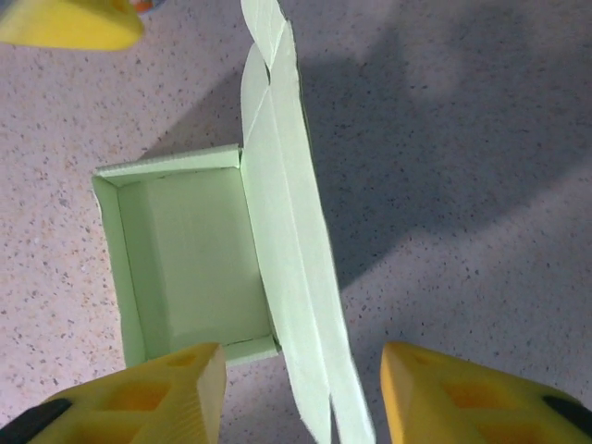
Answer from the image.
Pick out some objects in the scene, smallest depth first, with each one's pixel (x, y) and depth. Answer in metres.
1. yellow object: [71, 24]; 0.103 m
2. green cardboard box: [228, 245]; 0.292 m

